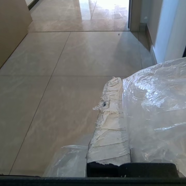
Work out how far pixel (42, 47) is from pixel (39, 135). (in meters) The distance is about 0.841 m.
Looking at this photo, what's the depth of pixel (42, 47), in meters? Looks like 1.432 m.
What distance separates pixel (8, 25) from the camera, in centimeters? 135.2 cm from the camera.
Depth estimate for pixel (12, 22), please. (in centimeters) 140.9 cm, roughly.
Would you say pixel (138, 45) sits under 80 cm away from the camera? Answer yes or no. No
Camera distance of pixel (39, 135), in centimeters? It's about 85.3 cm away.
